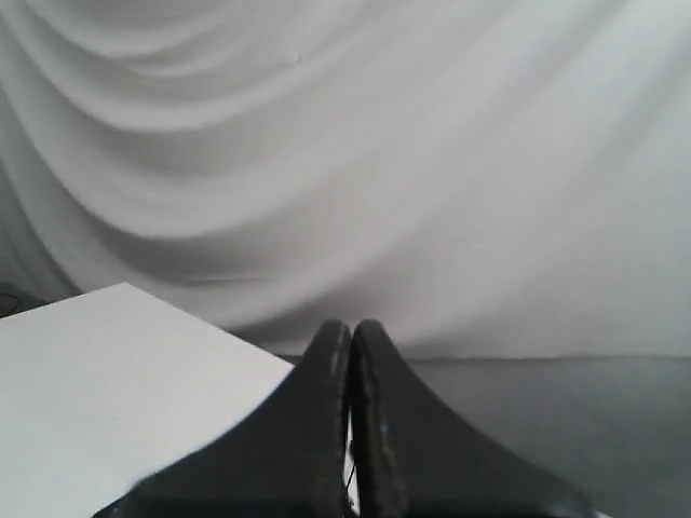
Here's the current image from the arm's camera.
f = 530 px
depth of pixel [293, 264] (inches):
39.4
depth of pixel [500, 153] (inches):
31.5
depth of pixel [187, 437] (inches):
28.0
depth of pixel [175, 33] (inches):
36.6
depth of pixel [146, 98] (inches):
39.6
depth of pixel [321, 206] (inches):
36.9
